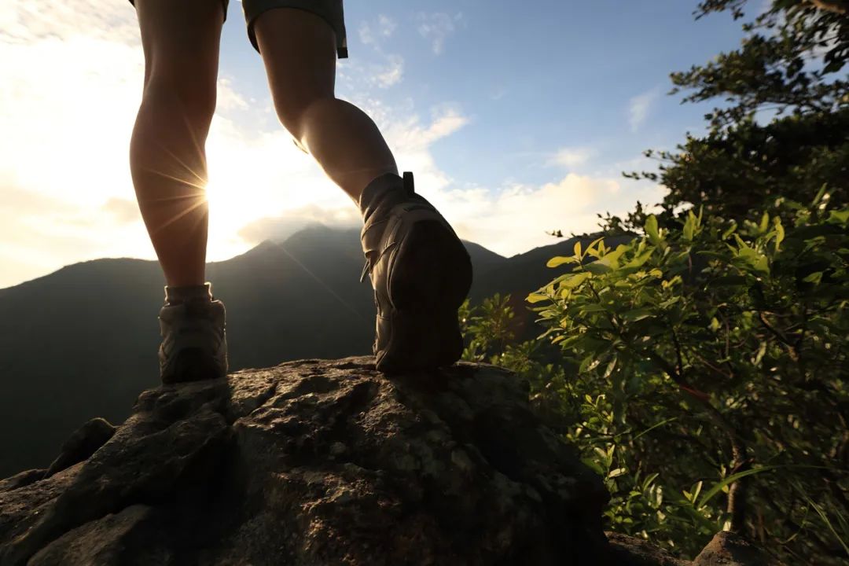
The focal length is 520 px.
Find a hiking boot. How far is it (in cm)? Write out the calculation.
Location: (413, 278)
Edges: (395, 174), (426, 369)
Size in pixels = √((426 − 395)² + (369 − 174)²) = 197 px
Physical size ≈ 25.0 cm
Depth = focal length × physical size / size in pixels = 520 × 25.0 / 197 = 66.0 cm
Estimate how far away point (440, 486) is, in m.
0.544
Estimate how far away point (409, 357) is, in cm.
67.7
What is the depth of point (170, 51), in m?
0.816
